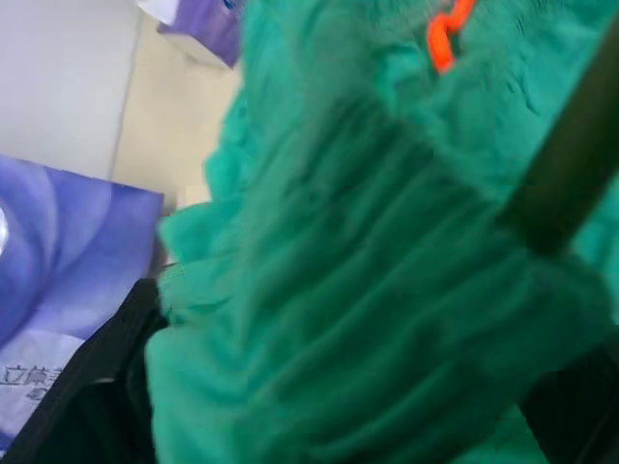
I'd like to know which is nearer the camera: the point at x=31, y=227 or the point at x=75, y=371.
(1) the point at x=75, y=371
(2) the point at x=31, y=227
1
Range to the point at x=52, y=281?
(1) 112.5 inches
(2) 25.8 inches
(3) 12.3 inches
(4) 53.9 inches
3
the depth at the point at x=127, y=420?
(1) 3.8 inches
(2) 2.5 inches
2
